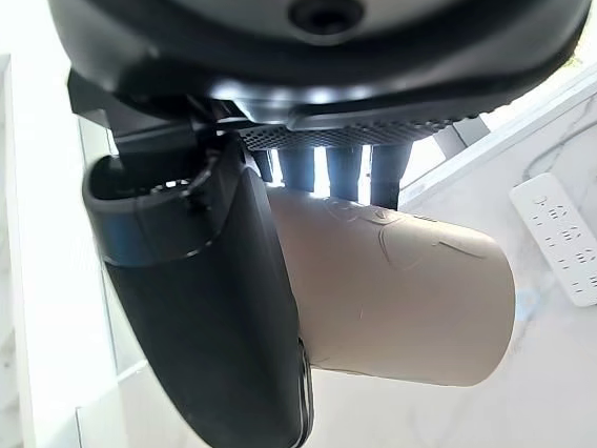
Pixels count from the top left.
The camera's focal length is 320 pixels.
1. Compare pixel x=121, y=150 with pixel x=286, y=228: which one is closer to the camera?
Pixel x=121, y=150.
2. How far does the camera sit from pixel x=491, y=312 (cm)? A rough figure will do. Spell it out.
Eleven centimetres.
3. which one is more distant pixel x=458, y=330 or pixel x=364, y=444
Pixel x=364, y=444.
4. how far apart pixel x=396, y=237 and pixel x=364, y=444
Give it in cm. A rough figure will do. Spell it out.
Seventy-three centimetres.
